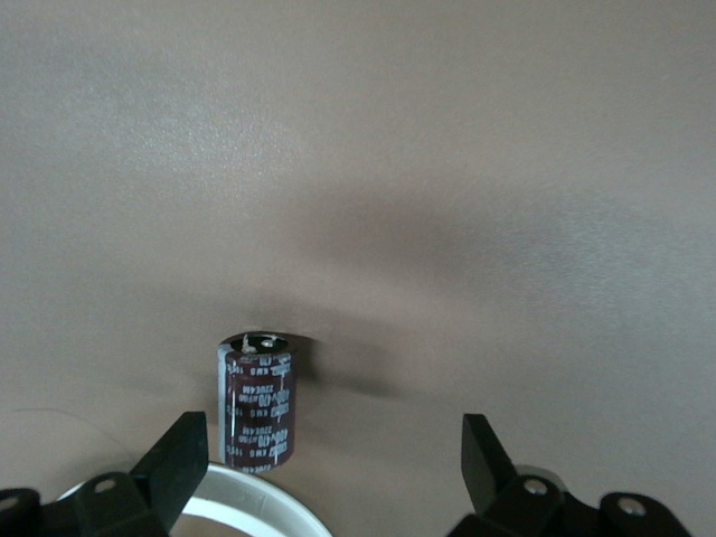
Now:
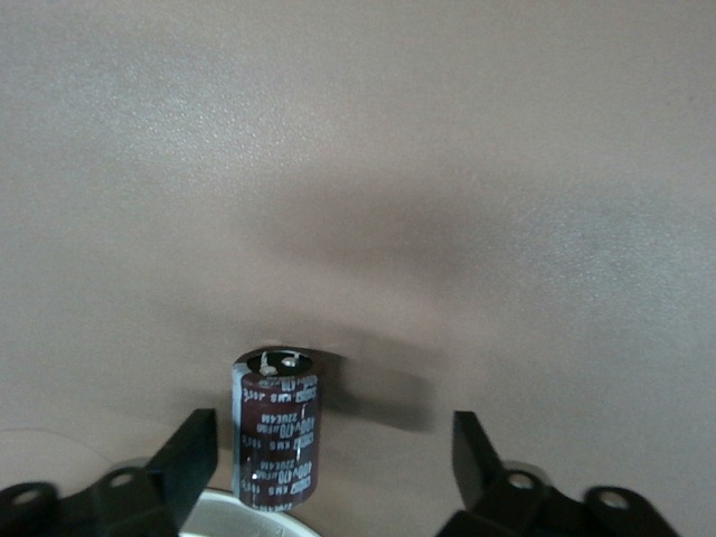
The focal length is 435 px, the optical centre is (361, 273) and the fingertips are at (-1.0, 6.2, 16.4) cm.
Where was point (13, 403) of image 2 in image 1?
[25, 386]
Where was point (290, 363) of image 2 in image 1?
[268, 344]
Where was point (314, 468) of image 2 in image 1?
[290, 434]
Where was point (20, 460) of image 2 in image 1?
[32, 437]
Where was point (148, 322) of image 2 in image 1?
[144, 312]
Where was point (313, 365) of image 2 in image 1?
[288, 345]
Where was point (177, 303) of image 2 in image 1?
[170, 295]
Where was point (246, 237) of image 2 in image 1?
[230, 236]
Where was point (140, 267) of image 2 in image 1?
[137, 264]
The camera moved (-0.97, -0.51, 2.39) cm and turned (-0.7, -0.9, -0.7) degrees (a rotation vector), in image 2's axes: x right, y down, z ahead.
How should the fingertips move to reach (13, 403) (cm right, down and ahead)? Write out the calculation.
Match in image 1: (25, 386)
Lens distortion: small
Corrected for the turn = (25, 386) rotated by (0.7, 0.9, 0.7) degrees = (35, 375)
Shift in y = 375 - 403 = -28 px
Pixels from centre = 375 - 273 = 102 px
Depth = (focal length · move down - pixels from centre · move ahead) / shift = (435 · (-0.51) - 102 · 2.39) / (-28) = (-221.85 - 243.78) / (-28) = -465.63 / (-28) = 16.6 cm
Right of the camera = (x - centre x) · depth / focal length = (13 - 361) · 16.6 / 435 = -13.3 cm
Down from the camera = (y - centre y) · depth / focal length = (403 - 273) · 16.6 / 435 = 5.0 cm
From the fingertips = (right, down, depth) - fingertips = (-13.3, 5.0, 16.6) - (-1.0, 6.2, 16.4) = (-12.3, -1.2, 0.2) cm
If I closed now, would that point be between the fingertips? no
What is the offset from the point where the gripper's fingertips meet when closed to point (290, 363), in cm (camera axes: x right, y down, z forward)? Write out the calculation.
Match in image 1: (268, 344)
Lens distortion: small
Corrected for the turn = (268, 344) rotated by (0.7, 0.9, 0.7) degrees = (274, 337)
Shift in y = 337 - 363 = -26 px
Pixels from centre = 337 - 273 = 64 px
Depth = (focal length · move down - pixels from centre · move ahead) / shift = (435 · (-0.51) - 64 · 2.39) / (-26) = (-221.85 - 152.96) / (-26) = -374.81 / (-26) = 14.4 cm
Right of the camera = (x - centre x) · depth / focal length = (290 - 361) · 14.4 / 435 = -2.4 cm
Down from the camera = (y - centre y) · depth / focal length = (363 - 273) · 14.4 / 435 = 3.0 cm
From the fingertips = (right, down, depth) - fingertips = (-2.4, 3.0, 14.4) - (-1.0, 6.2, 16.4) = (-1.4, -3.2, -2.0) cm
If I closed now, would that point be between the fingertips? no
